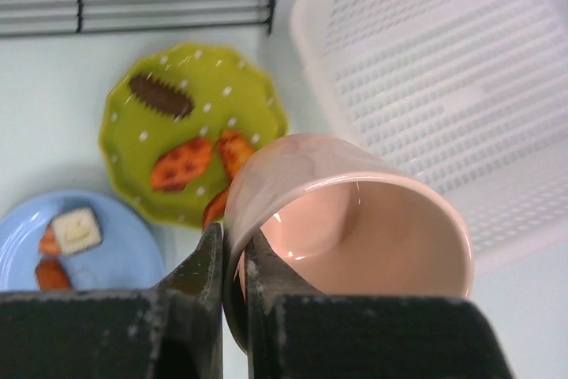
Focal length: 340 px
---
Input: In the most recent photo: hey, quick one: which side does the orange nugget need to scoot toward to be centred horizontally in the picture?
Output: right
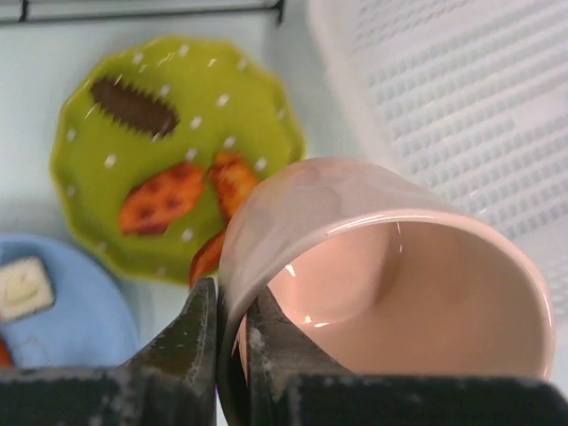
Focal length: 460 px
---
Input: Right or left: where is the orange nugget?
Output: left
